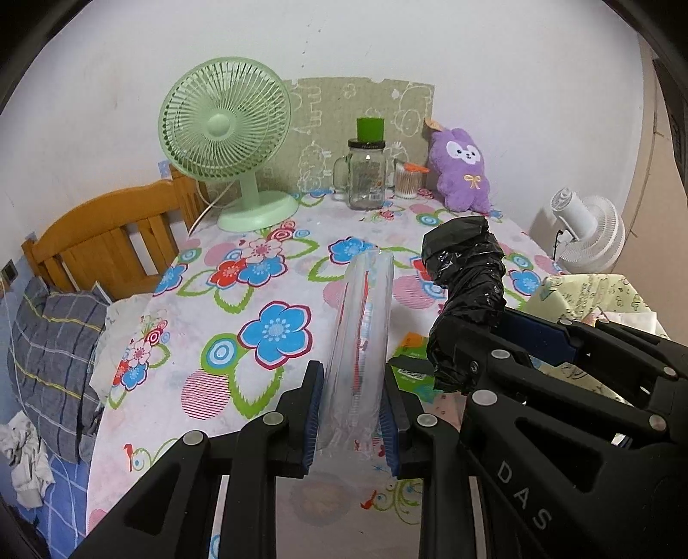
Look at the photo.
From the look of it, the flowered table at (258, 301) is 319 mm from the camera.
From the look of it, the point at (473, 348) is 96 mm from the camera.
From the look of it, the point at (365, 287) is 125 mm from the camera.
From the look of it, the point at (415, 467) is 62 mm from the camera.
